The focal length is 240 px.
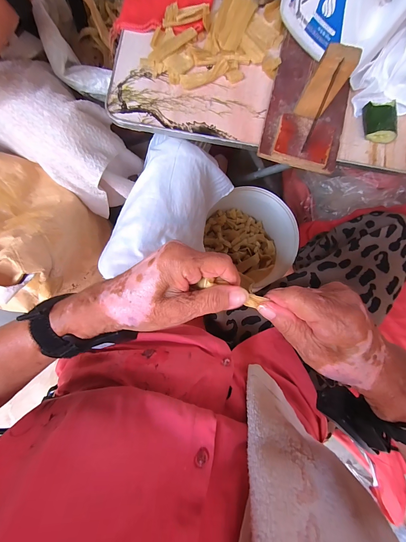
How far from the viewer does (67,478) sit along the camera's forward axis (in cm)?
17.2

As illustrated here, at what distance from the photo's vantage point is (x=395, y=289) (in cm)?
36.0

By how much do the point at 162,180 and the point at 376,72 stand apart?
383 millimetres

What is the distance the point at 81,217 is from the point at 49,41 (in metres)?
0.32

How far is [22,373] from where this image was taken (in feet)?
0.72

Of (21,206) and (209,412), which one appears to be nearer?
(209,412)

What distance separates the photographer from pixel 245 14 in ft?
1.24

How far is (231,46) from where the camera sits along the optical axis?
38.3 centimetres

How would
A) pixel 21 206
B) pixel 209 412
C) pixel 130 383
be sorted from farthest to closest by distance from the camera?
pixel 21 206 > pixel 130 383 > pixel 209 412

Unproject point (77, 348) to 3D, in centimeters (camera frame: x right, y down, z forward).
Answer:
(-11.3, 7.0, 21.7)

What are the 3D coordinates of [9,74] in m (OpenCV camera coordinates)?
(-0.345, -0.348, 0.427)

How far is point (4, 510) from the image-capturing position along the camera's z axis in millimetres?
149

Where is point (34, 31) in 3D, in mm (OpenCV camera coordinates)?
(-317, -451, 453)

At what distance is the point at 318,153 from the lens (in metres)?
0.35

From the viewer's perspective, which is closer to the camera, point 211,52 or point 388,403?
point 388,403

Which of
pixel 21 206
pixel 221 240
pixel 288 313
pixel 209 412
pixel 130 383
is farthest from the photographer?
pixel 221 240

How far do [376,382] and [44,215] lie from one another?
497 mm

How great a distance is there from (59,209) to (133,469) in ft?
1.37

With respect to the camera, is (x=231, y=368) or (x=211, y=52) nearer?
(x=231, y=368)

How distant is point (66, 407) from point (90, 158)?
38.0cm

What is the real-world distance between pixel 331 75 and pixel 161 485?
0.46 m

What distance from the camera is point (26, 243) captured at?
35.3 centimetres

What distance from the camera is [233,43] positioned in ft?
1.25
